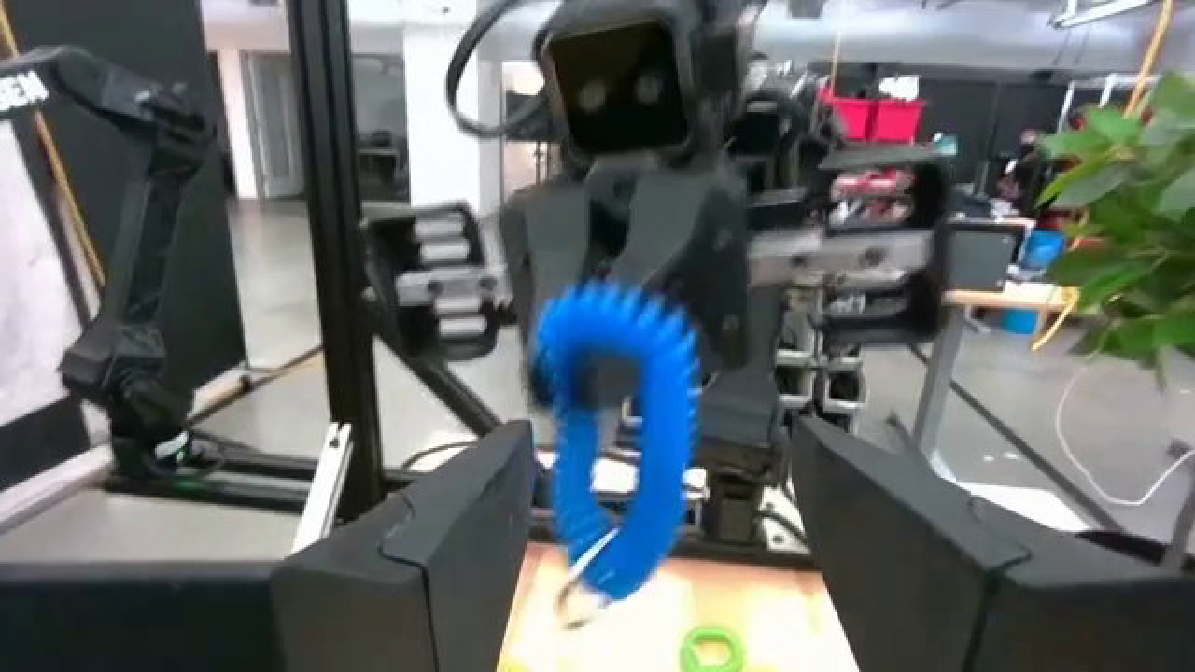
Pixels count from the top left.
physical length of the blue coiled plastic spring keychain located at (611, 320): 65mm
